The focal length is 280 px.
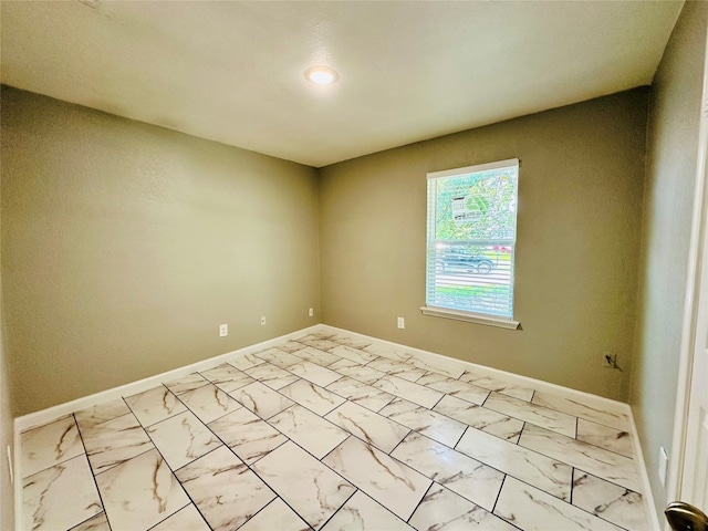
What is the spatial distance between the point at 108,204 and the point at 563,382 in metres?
4.13

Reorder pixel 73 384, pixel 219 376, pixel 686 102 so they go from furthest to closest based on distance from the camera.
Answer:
pixel 219 376, pixel 73 384, pixel 686 102

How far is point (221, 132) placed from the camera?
2773mm

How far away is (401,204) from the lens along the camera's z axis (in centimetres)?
330

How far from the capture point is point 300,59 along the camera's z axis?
1.69 metres

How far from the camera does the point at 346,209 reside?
383 centimetres

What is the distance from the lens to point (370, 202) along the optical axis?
3564 millimetres

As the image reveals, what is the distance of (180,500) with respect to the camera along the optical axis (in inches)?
57.1

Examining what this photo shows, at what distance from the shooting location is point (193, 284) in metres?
2.90

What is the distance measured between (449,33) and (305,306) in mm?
3382

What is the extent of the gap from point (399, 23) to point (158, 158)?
2.39 m

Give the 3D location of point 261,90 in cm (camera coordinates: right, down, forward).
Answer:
(-66, -126, 202)

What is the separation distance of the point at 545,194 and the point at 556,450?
75.4 inches

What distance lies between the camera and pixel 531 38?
1521 millimetres

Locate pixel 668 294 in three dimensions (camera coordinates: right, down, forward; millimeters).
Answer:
(1456, 136, 1300)

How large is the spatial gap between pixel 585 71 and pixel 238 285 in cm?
353

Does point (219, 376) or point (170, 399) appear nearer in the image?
point (170, 399)

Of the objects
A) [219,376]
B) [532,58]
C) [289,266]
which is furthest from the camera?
[289,266]

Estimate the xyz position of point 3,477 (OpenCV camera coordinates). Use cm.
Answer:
(-143, 87, 115)

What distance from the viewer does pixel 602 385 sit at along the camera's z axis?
7.29 ft

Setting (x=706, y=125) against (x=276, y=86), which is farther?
(x=276, y=86)

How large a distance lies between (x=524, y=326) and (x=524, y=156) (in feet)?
4.98
